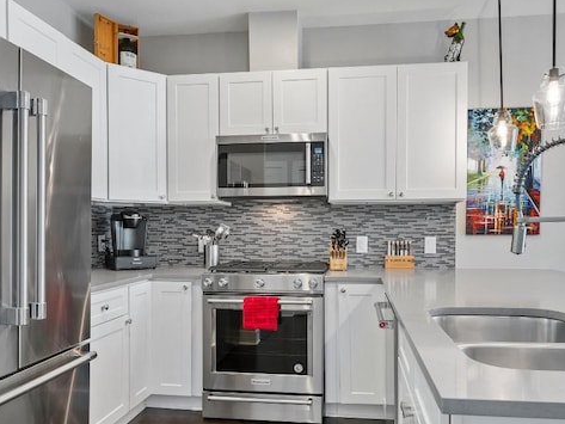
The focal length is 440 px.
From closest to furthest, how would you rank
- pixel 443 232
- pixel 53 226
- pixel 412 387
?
1. pixel 412 387
2. pixel 53 226
3. pixel 443 232

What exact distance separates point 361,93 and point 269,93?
628mm

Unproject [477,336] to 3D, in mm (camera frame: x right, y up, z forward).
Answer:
(692, -441, 1537)

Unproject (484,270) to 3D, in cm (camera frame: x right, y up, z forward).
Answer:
(138, -40, 297)

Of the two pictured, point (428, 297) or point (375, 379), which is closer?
point (428, 297)

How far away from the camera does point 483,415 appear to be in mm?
730

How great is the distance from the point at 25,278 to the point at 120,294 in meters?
1.29

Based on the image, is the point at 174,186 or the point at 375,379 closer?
the point at 375,379

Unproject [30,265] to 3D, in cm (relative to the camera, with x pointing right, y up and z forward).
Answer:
(-77, -16, 139)

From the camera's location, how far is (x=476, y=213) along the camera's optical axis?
314 centimetres

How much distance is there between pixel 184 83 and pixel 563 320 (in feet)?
8.95

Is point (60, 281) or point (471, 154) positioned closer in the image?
point (60, 281)

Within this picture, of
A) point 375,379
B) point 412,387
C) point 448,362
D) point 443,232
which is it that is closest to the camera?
point 448,362

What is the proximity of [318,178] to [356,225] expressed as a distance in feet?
1.81

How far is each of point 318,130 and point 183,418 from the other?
81.2 inches

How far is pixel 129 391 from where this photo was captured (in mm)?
2655

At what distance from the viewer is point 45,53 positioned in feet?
7.97

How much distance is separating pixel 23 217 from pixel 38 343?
43 cm

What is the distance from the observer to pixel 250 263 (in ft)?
10.5

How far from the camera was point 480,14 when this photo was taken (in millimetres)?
3167

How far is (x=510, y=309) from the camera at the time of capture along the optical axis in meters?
1.55

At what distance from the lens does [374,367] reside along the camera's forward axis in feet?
8.85

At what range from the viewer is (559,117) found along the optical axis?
1.98 metres
